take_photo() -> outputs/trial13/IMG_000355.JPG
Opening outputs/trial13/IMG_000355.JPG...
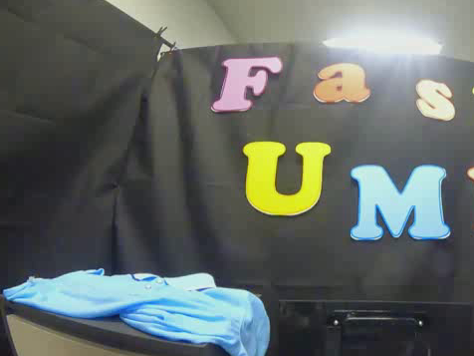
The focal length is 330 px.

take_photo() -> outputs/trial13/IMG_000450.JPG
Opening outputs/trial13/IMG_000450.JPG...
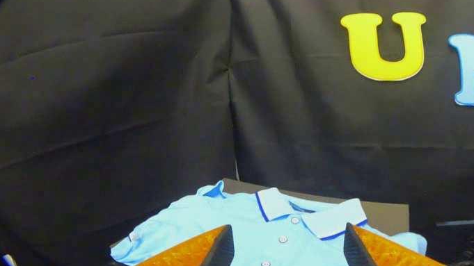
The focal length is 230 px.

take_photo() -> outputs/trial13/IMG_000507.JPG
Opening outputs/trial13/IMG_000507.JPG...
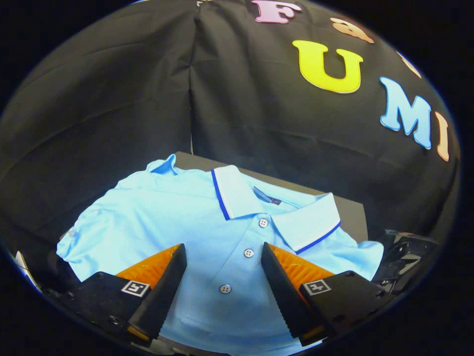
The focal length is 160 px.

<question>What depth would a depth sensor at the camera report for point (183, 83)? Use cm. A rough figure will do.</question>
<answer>57 centimeters.</answer>
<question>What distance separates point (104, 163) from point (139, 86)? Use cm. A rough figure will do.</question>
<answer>38 centimeters.</answer>
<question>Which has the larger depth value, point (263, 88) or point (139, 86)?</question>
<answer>Point (263, 88).</answer>
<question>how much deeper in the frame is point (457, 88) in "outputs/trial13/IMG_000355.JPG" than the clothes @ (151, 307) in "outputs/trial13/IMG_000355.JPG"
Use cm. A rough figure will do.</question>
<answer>78 centimeters.</answer>
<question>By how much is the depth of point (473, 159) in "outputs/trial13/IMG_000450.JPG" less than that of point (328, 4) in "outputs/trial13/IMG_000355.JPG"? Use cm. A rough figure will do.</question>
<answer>177 centimeters.</answer>
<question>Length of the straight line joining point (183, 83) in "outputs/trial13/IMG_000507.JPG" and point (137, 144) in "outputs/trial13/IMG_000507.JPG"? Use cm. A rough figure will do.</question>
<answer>36 centimeters.</answer>
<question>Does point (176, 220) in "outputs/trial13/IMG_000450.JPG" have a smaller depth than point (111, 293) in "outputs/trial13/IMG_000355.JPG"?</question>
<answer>Yes.</answer>
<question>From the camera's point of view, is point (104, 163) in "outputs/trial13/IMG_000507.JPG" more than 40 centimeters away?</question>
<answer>Yes.</answer>
